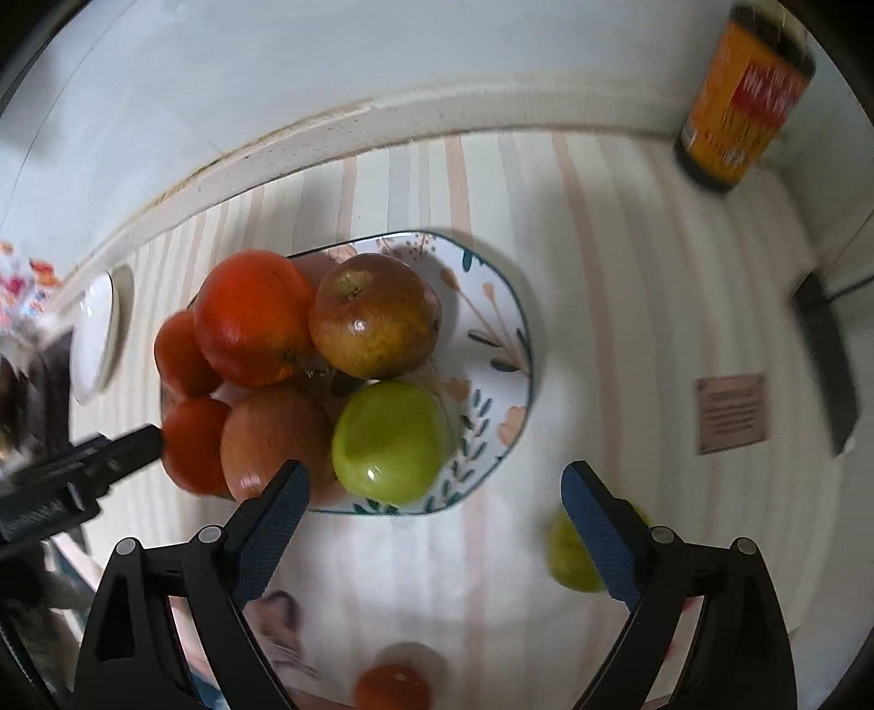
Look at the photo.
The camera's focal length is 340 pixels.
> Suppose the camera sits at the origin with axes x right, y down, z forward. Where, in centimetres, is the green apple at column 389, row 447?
(-1.9, 3.2, 13.9)
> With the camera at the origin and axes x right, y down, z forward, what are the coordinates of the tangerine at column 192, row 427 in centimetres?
(-13.8, 3.2, 15.5)
